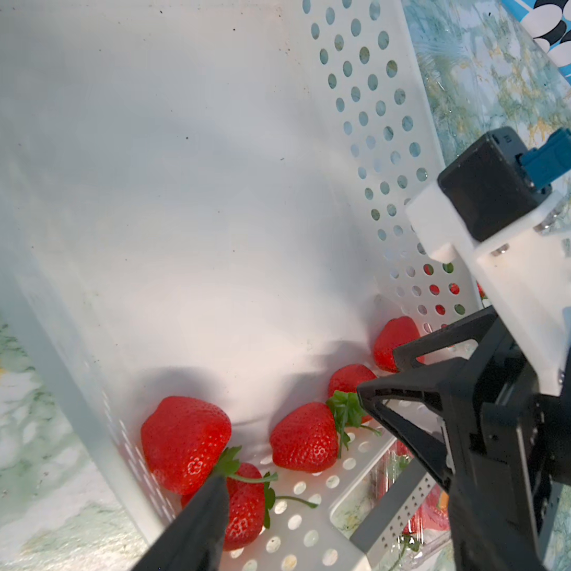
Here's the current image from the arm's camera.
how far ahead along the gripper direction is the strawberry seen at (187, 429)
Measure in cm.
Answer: 6.7 cm.
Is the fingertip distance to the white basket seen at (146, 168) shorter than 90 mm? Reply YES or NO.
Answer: NO.
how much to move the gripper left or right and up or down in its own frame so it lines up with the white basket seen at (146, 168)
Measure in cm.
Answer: 10.0 cm to the left; 6.0 cm up.
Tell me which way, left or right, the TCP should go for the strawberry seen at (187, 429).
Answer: Left.
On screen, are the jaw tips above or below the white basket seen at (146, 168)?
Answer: Below.
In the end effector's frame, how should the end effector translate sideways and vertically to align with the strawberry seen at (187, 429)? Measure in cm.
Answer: 7.3 cm to the left; 4.9 cm down.
